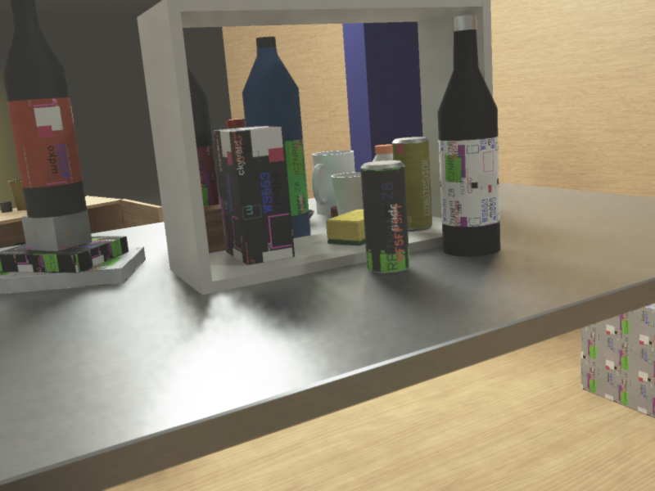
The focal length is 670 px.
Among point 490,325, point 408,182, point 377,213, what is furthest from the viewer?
point 408,182

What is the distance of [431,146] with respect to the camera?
3.498 ft

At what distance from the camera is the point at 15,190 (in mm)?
2020

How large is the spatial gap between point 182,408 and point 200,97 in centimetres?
64.6

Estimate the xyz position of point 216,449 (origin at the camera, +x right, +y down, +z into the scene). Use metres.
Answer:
(-0.081, 0.148, 0.490)

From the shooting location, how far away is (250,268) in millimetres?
845

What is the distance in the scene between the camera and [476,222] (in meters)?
0.864

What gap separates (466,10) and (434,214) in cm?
31.7

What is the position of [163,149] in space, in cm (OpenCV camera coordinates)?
(-20.7, -12.1, 85.0)

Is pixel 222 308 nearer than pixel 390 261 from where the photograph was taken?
Yes

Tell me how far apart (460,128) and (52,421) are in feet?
1.888

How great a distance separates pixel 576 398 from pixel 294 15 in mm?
1580

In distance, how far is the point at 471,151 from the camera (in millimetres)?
845

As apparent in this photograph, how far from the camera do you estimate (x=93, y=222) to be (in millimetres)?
2259

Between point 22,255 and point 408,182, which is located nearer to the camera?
point 22,255

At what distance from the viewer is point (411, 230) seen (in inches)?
38.96

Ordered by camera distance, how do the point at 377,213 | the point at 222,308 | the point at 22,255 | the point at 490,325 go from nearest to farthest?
1. the point at 490,325
2. the point at 222,308
3. the point at 377,213
4. the point at 22,255

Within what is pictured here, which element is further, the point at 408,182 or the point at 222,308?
the point at 408,182

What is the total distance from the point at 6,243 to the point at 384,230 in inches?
65.87

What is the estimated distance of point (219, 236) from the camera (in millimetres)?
1015

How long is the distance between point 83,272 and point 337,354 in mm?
441

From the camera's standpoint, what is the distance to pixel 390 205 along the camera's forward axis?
797 millimetres

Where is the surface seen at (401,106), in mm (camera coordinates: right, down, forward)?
(285, -534, 2597)
